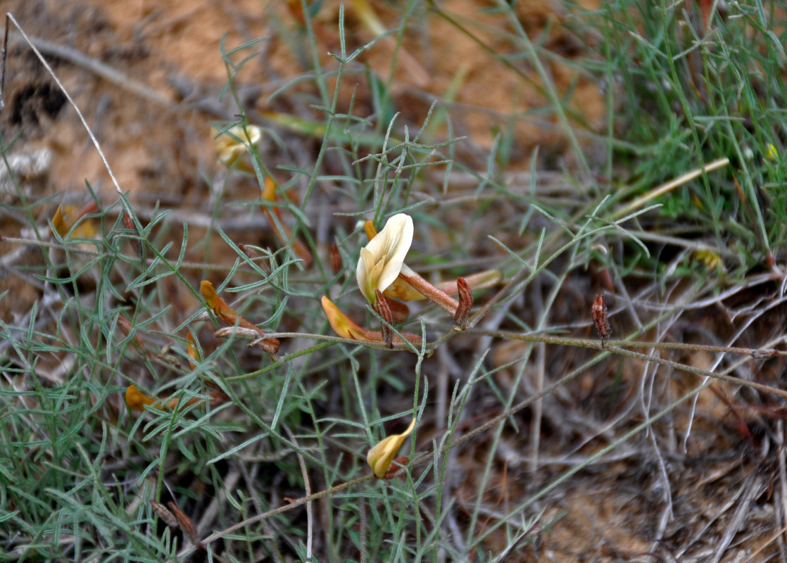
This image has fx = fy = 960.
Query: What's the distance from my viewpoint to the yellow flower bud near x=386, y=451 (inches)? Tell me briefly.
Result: It's 8.1 in away.
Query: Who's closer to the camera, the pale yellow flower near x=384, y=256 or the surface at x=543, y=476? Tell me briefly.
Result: That's the pale yellow flower near x=384, y=256.
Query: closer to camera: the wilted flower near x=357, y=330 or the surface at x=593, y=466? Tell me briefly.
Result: Closer: the wilted flower near x=357, y=330
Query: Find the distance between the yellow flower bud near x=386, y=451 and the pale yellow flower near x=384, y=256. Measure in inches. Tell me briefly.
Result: 1.7 in
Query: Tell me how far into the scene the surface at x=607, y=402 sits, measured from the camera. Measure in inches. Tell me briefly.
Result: Looks like 10.5 in.
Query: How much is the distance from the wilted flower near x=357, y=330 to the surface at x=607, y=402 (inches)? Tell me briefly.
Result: About 3.3 in, straight-line.
